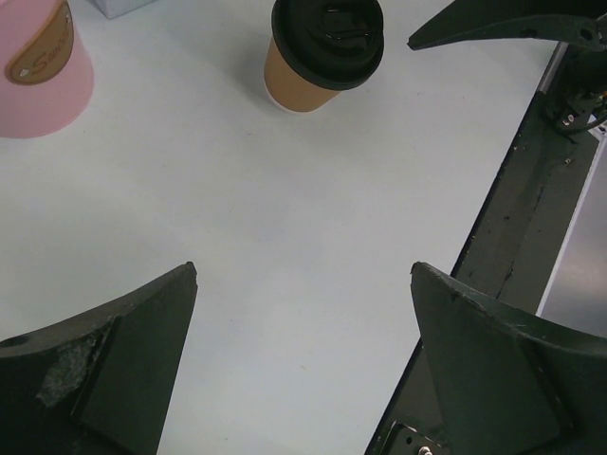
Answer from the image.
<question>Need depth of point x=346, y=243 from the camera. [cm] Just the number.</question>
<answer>36.1</answer>
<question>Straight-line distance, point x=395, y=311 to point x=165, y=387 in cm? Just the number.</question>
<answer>28.8</answer>
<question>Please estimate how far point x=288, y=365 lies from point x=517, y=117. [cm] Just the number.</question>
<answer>40.5</answer>
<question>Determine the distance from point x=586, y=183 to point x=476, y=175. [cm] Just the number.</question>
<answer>18.5</answer>
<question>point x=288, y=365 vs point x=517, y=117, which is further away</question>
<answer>point x=517, y=117</answer>
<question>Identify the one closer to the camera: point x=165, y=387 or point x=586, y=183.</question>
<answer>point x=165, y=387</answer>
